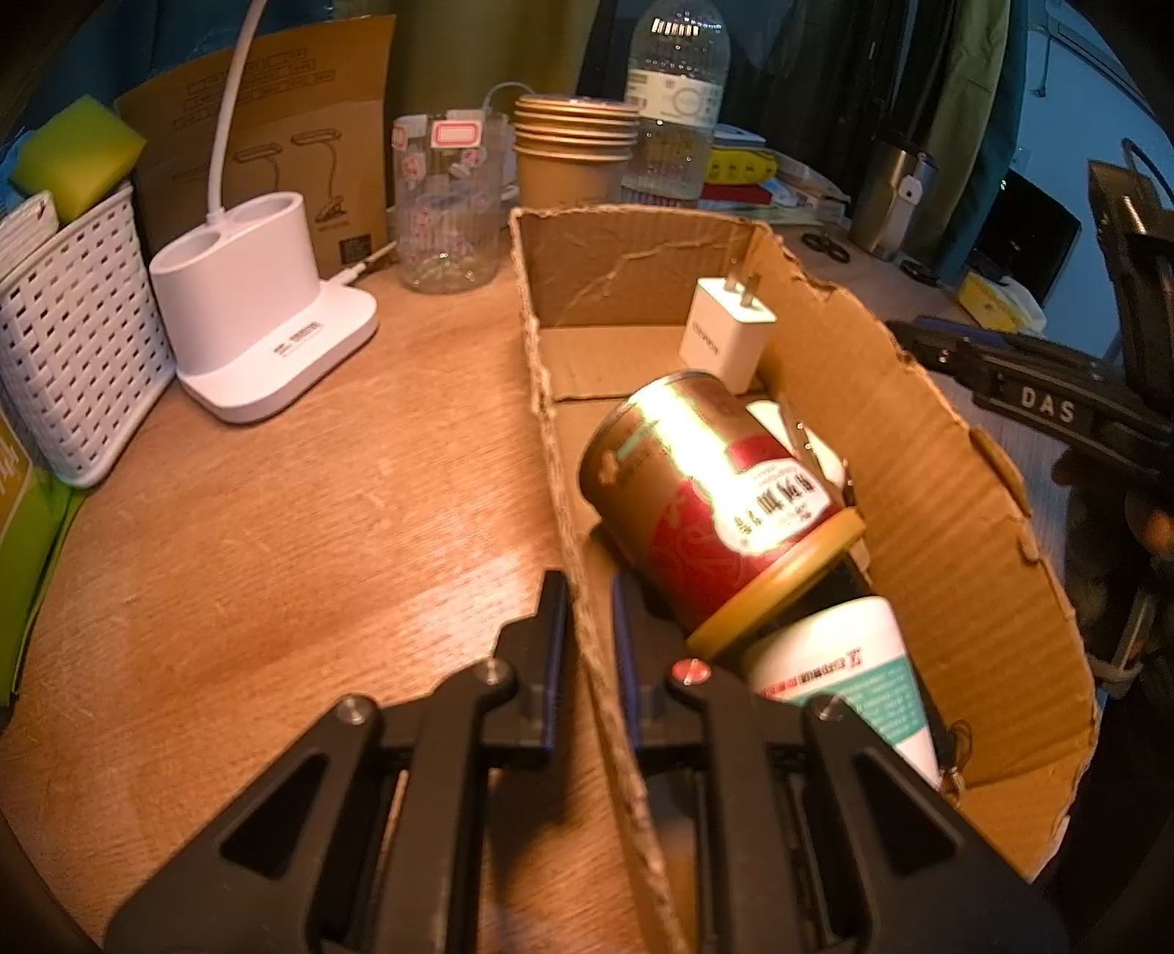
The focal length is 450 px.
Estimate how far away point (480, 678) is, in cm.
7.4
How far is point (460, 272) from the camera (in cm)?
22.5
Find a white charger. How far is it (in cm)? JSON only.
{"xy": [727, 329], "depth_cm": 16.9}
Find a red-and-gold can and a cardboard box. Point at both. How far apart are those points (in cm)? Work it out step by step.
Red-and-gold can: at (711, 508), depth ≈ 9.6 cm
Cardboard box: at (605, 279), depth ≈ 20.3 cm
Offset across the image ≈ 10.2 cm
Depth offset = 20.3 − 9.6 = 10.7 cm
Total distance = √(offset across the image² + depth offset²) = √(10.2² + 10.7²) = 14.8 cm
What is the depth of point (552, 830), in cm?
9.1
